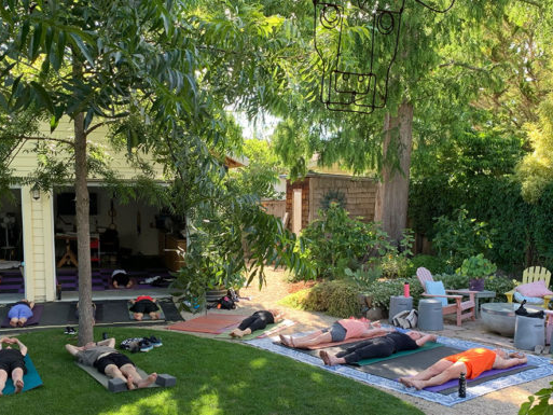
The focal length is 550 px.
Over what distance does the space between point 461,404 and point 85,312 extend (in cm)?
509

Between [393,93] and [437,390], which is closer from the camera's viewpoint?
[437,390]

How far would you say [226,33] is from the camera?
5163mm

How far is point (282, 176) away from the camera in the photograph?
20.8 metres

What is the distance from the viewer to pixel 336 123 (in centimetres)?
1267

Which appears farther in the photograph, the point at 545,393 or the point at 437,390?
the point at 437,390

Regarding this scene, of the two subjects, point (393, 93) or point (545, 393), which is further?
point (393, 93)

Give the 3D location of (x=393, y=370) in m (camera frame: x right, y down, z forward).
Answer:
(1.54, 2.13, 7.15)

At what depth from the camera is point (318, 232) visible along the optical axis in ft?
43.2

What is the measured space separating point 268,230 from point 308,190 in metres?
12.4

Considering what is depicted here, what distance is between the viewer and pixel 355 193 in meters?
17.0

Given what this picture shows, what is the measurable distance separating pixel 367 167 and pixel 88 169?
6922 millimetres

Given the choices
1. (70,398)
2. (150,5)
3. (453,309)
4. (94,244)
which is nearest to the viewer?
(150,5)

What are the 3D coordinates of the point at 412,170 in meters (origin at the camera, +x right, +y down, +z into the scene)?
(3.82, -1.03, 15.36)

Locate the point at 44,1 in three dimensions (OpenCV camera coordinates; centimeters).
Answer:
(-106, -94, 256)

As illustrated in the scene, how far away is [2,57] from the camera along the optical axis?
2.65m

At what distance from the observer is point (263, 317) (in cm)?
945

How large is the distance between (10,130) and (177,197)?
439cm

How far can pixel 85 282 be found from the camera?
7829 mm

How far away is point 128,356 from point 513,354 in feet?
17.3

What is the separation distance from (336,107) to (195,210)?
7969 millimetres

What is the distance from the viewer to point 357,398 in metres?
5.99

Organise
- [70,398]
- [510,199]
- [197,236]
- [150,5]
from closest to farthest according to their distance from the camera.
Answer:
1. [150,5]
2. [197,236]
3. [70,398]
4. [510,199]
